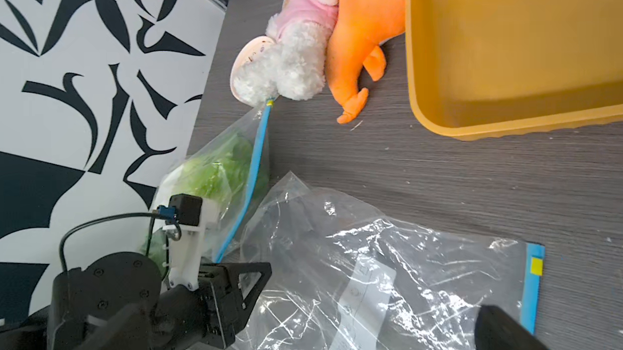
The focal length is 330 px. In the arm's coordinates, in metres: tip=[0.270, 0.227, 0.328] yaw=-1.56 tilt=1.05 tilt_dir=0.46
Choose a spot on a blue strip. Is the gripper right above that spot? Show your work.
Blue strip: at (535, 251)
Spot straight below the gripper: (521, 305)
Error right in the picture: about 0.022 m
Error up in the picture: about 0.044 m
Picture right, in the arm's axes = (cos(yaw), sin(yaw)) = (cos(-1.56), sin(-1.56)) = (0.011, -1.000)
Picture up, in the arm's axes = (-sin(yaw), cos(yaw)) = (1.000, 0.011)
Move = error right * picture right + error up * picture up = 0.022 * (0.011, -1.000) + 0.044 * (1.000, 0.011) = (0.044, -0.022) m
Target = tip + move = (0.270, 0.227) + (0.044, -0.022) = (0.314, 0.205) m
Distance to move = sqrt(0.044^2 + (-0.022)^2) = 0.049 m
Lined up (within 0.02 m)? 0.049 >= 0.02, so no
